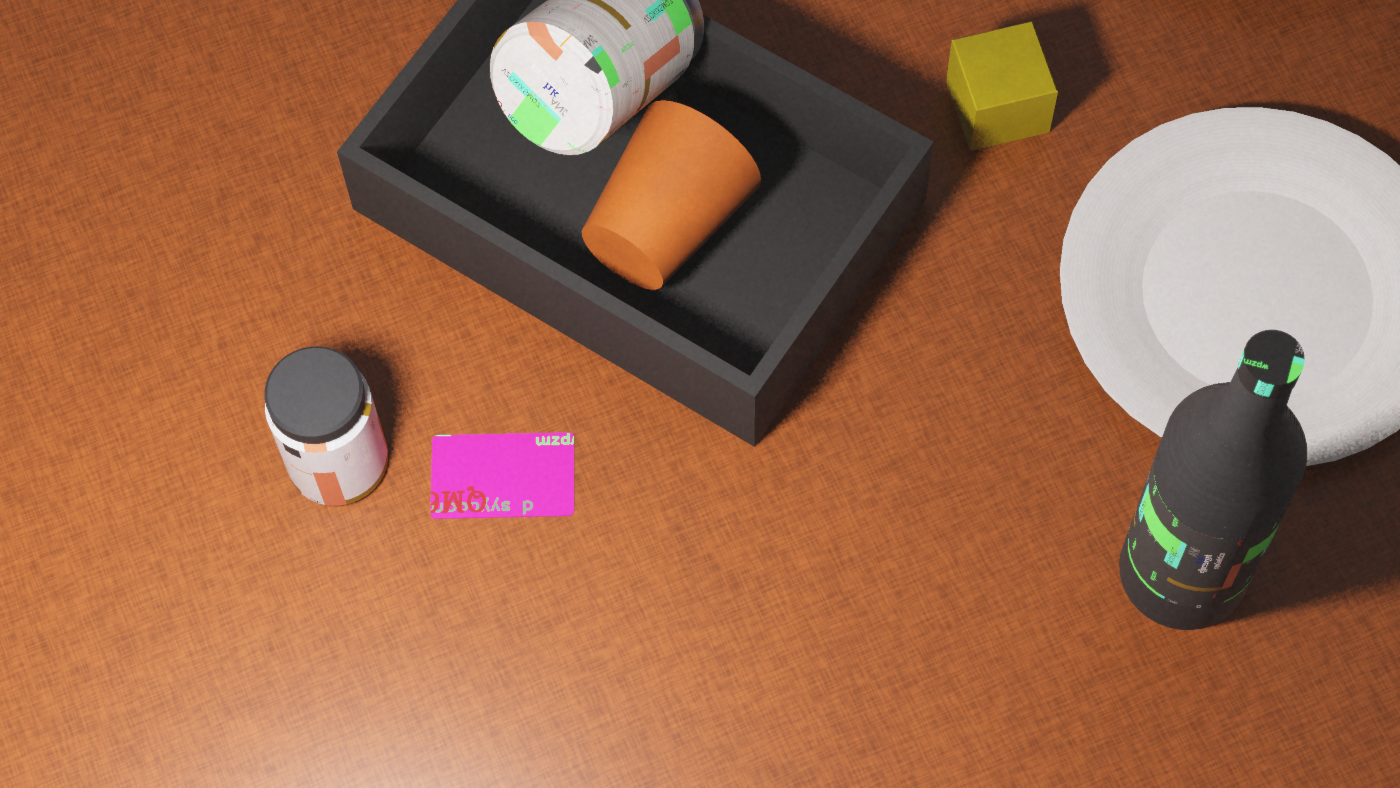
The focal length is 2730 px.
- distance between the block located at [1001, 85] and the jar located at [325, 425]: 0.47 m
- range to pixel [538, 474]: 1.65 m
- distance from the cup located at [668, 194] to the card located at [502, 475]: 0.20 m
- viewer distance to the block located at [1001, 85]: 1.69 m
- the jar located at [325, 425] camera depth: 1.54 m
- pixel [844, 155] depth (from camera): 1.71 m
